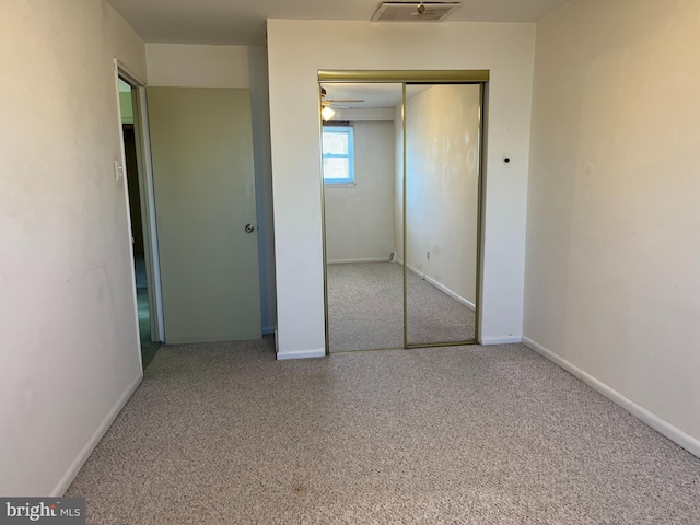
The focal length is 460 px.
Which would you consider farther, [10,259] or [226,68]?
[226,68]

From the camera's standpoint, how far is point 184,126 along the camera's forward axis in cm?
375

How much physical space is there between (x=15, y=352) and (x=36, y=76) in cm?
114

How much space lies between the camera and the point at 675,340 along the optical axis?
2.35 m

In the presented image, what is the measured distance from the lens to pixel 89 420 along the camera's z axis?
91.7 inches

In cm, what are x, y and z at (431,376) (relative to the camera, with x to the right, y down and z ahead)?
(56, 79, 320)

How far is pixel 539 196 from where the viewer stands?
349cm

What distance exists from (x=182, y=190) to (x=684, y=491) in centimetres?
371

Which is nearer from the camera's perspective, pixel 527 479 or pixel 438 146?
pixel 527 479

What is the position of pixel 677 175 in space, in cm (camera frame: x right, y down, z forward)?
(162, -43, 229)

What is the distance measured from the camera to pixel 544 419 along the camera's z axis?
259 centimetres

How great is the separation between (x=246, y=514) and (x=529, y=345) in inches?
104

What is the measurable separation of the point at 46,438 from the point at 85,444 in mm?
420

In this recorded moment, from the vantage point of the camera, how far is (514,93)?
354 cm

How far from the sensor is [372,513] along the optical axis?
1.87m

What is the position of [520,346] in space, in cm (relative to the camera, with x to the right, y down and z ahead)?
(138, 68, 377)

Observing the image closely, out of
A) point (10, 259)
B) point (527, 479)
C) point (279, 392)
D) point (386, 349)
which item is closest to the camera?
point (10, 259)

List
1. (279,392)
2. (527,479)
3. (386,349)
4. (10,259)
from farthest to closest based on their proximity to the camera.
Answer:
(386,349), (279,392), (527,479), (10,259)

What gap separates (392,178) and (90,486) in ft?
9.41

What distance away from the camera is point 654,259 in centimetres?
245

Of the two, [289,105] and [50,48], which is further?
[289,105]

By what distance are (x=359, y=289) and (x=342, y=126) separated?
4.37 ft

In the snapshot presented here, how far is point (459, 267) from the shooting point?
3.96m
